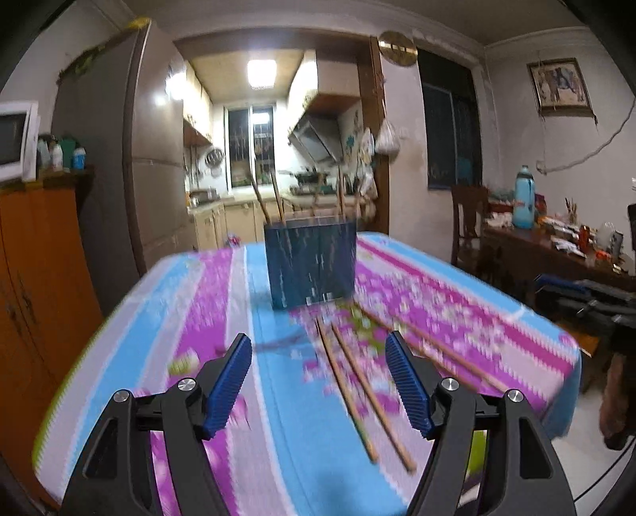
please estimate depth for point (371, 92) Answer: approx. 55.4 in
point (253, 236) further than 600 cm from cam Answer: nope
